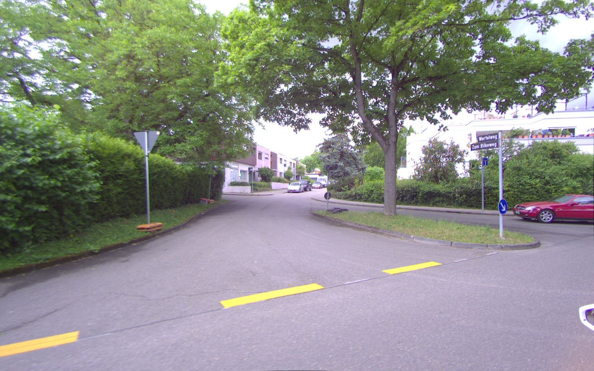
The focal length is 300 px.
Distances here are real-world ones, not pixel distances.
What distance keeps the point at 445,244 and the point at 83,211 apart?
30.7 feet

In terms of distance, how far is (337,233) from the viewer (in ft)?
30.8

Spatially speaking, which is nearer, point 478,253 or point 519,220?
point 478,253

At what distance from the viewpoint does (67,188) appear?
6.67m

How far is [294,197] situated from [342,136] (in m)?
7.28

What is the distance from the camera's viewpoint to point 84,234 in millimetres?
7289

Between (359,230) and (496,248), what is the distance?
380cm

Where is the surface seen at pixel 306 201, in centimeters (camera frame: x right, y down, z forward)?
(50, 100, 2248)

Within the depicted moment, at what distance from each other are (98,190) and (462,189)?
1915 cm

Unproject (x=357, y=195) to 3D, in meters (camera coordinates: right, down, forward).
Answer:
(4.62, 0.56, 24.02)

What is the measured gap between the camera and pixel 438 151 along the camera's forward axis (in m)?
21.0

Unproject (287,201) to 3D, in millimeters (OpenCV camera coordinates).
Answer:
(-921, 989, 23196)

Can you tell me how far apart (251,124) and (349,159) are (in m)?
10.5

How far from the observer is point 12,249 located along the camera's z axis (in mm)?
5782

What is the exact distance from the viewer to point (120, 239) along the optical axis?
7704 mm

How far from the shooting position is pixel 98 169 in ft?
27.3

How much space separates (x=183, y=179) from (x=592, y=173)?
2331 cm

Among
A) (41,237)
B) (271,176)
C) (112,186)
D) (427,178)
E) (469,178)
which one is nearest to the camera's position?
(41,237)

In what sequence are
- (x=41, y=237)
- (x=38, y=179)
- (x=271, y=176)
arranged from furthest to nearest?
(x=271, y=176) → (x=41, y=237) → (x=38, y=179)

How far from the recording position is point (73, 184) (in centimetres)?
666

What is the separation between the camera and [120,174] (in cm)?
918

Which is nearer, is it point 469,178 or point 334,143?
point 469,178

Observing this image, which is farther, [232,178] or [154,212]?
[232,178]
